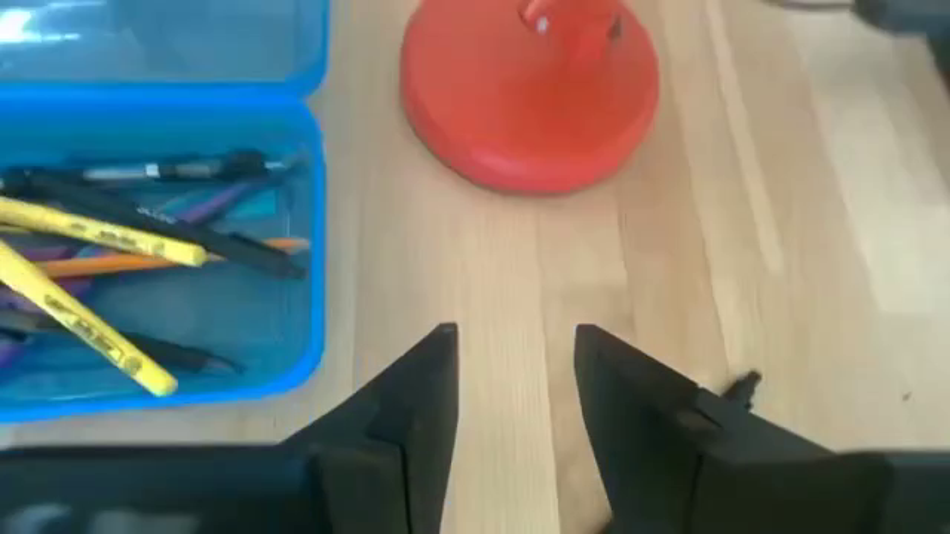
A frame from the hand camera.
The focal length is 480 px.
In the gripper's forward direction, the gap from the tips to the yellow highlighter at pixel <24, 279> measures 3.3 inches.
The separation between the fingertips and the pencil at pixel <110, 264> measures 7.8 inches.
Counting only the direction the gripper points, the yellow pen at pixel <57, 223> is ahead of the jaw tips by 4.2 inches.
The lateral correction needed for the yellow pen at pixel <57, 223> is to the left.
